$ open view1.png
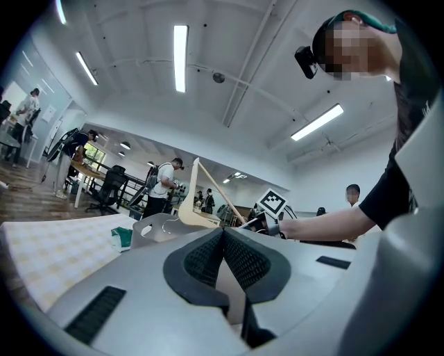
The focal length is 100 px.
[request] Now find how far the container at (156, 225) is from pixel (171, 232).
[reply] Just about 7 cm.
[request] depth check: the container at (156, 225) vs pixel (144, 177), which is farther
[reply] Pixel (144, 177) is the more distant one.
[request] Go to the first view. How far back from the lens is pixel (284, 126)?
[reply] It's 277 cm away.
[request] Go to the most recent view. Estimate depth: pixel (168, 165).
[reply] It's 194 cm away.
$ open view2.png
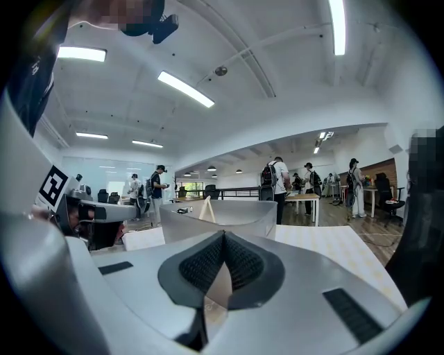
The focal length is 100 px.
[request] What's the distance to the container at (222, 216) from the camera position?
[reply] Somewhere near 47 cm.
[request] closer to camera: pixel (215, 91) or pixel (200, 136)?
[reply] Closer: pixel (215, 91)
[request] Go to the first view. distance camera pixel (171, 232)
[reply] Estimated at 36 cm.
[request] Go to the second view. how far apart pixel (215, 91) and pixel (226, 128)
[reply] It's about 136 cm.
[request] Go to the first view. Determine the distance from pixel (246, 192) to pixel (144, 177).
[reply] It comes to 613 cm.
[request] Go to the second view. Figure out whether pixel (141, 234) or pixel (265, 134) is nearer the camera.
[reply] Pretty sure it's pixel (141, 234).
